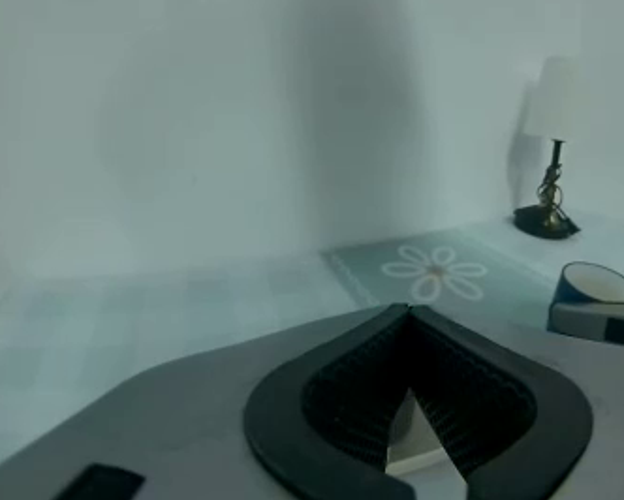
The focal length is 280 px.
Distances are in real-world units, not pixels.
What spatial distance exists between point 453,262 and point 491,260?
6.8 centimetres

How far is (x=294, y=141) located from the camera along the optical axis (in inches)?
14.26

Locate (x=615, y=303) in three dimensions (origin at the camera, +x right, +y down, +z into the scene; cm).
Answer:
(23.2, 6.4, 15.2)

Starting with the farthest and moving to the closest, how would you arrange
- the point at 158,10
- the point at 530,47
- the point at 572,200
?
the point at 572,200
the point at 530,47
the point at 158,10

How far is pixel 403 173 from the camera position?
1.428 ft

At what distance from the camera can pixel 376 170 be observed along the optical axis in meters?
0.42

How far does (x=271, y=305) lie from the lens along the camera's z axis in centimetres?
34.8

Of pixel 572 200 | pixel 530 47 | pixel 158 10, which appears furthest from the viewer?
pixel 572 200

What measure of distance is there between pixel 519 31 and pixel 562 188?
49.0 centimetres

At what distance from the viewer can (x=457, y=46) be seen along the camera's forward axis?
34.5 cm

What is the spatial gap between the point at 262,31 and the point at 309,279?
318 mm

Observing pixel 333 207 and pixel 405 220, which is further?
pixel 405 220

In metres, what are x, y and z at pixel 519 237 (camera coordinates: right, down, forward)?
(0.401, -0.004, 0.468)

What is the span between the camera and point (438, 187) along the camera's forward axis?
471 mm

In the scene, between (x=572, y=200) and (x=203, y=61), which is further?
(x=572, y=200)

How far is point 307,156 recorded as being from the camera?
378 millimetres

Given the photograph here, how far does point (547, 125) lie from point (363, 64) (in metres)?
0.38

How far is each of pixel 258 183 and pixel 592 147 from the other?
32.85 inches

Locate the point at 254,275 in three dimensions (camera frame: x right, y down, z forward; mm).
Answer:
(-76, 34, 400)

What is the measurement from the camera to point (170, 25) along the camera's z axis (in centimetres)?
25.6

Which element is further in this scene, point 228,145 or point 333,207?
point 333,207

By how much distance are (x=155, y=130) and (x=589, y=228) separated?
2.786ft

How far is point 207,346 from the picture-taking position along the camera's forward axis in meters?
0.29
